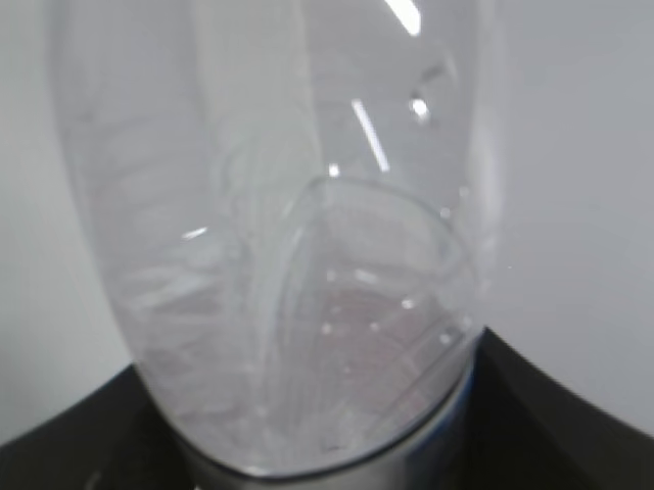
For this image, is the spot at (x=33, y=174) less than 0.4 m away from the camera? Yes.
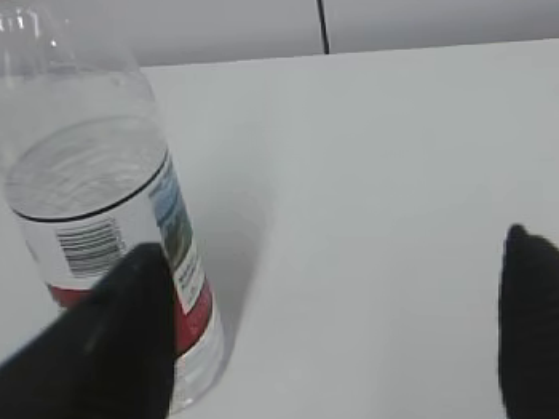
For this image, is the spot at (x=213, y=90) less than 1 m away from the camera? Yes.
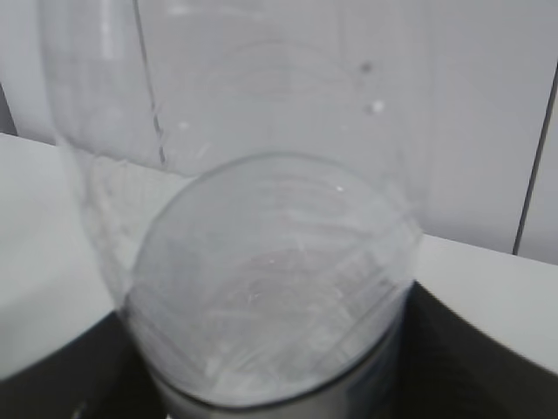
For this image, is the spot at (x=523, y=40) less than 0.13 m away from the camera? No.
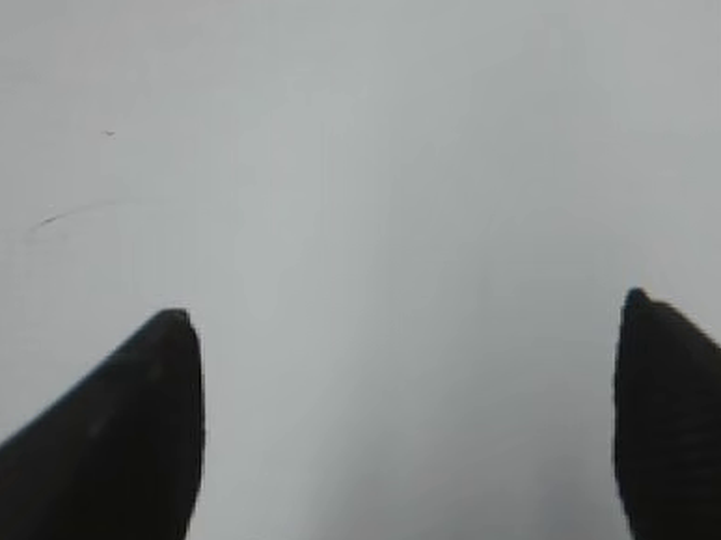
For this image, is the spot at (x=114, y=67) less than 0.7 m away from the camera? Yes.
